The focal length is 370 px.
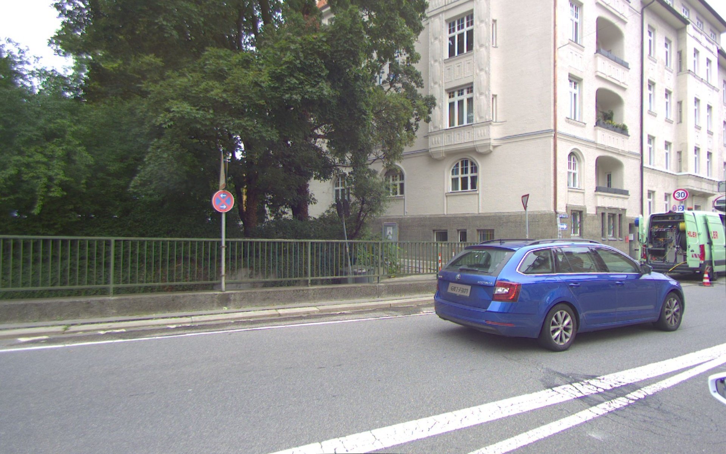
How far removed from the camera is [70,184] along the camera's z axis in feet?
34.2

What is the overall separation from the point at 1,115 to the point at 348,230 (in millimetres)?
12787

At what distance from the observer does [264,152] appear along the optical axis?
13984mm

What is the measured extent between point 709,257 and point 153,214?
1982 centimetres

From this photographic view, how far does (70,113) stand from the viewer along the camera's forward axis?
1183cm

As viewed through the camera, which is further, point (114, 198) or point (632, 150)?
point (632, 150)

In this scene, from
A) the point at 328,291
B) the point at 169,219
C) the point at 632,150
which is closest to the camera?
the point at 328,291

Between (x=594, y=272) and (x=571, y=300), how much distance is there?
0.68 m

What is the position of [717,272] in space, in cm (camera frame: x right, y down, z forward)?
(1492, 173, 1578)

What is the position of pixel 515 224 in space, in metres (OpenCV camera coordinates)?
(7.89, -0.29, 19.60)

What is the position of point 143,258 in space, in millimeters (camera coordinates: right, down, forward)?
(-7209, 899, 12052)

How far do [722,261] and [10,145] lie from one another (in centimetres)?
2492

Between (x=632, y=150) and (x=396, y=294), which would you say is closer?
(x=396, y=294)

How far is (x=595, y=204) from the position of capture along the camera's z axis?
831 inches

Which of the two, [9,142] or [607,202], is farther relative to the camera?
[607,202]

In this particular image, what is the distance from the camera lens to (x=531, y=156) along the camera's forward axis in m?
19.3

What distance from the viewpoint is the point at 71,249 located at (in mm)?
11237

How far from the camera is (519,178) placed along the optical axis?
19.6m

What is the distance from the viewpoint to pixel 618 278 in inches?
218

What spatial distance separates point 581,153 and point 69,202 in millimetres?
22877

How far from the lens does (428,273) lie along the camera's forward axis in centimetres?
550

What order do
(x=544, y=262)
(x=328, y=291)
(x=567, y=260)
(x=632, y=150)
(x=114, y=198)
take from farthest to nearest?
(x=632, y=150)
(x=114, y=198)
(x=328, y=291)
(x=544, y=262)
(x=567, y=260)

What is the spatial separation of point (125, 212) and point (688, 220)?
19.6 meters
